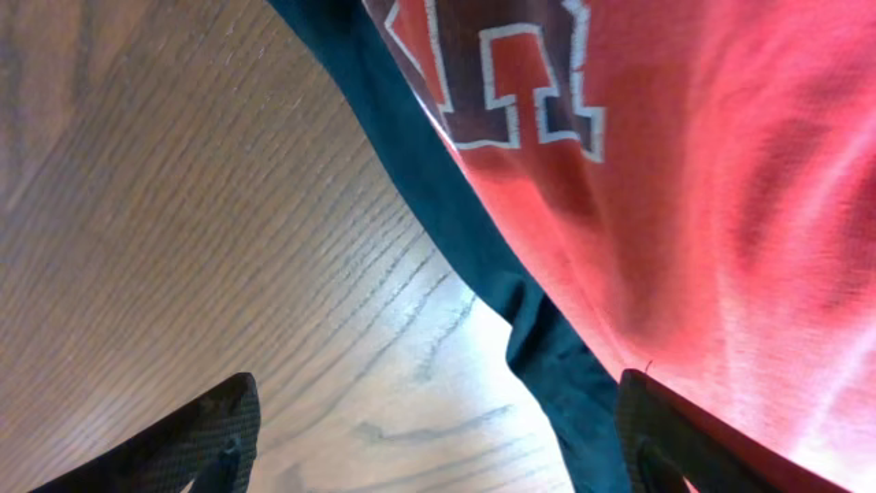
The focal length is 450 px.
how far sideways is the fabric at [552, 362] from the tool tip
Around 40 millimetres right.
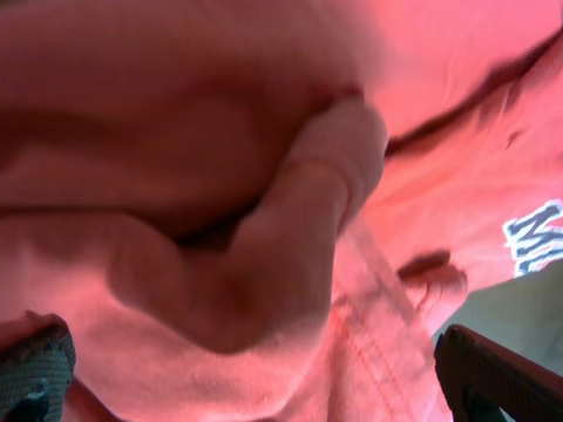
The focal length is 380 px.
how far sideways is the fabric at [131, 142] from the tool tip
Around 32 millimetres left.
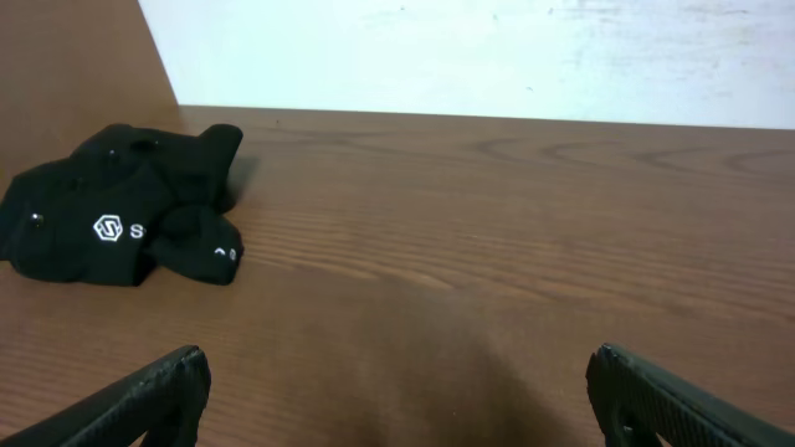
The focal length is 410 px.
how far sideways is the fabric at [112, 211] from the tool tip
Around 238 millimetres left.
